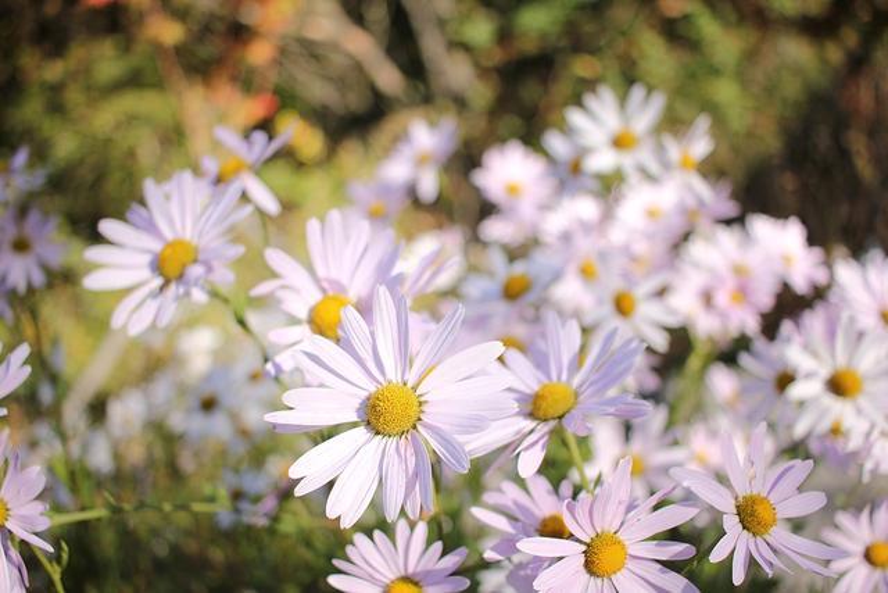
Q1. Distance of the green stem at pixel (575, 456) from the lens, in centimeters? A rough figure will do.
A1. Close to 26 centimeters.

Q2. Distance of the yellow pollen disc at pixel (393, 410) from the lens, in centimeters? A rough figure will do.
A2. Close to 26 centimeters.

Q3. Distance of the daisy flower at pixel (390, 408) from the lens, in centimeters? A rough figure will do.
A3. Close to 26 centimeters.

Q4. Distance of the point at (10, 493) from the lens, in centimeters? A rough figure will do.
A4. Close to 25 centimeters.

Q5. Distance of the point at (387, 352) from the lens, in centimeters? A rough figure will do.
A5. Close to 26 centimeters.

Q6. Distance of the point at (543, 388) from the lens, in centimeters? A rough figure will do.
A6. Close to 28 centimeters.

